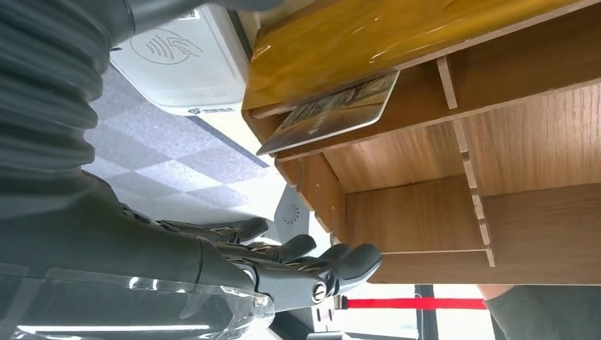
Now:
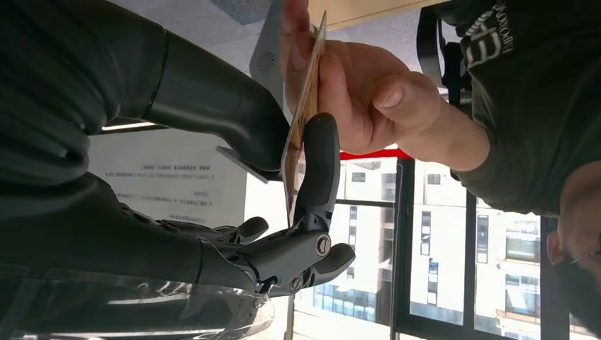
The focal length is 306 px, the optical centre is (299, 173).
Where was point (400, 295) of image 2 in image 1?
out of view
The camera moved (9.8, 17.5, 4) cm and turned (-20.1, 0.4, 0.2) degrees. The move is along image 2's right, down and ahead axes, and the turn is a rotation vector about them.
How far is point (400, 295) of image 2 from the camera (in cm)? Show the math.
In image 1: out of view, so can't triangulate
Estimated depth ~ 297.4 cm
